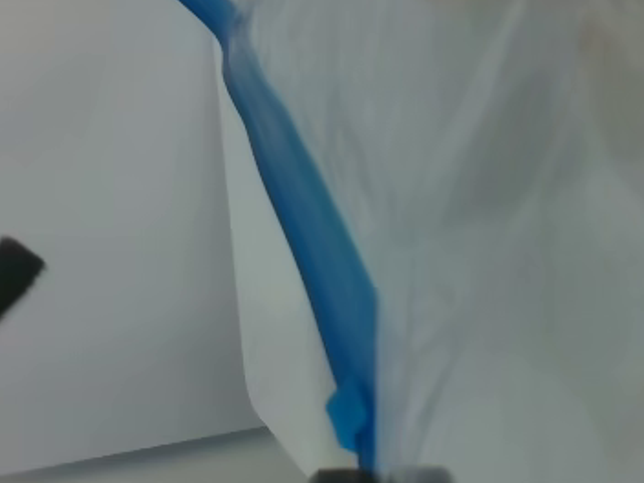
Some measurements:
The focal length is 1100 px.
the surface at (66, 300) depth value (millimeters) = 834
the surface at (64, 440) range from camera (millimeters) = 877
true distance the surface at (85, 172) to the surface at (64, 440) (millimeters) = 222
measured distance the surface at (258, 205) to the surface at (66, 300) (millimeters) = 174
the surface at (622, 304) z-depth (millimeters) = 359
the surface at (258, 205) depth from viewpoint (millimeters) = 775
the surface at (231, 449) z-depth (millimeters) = 1423
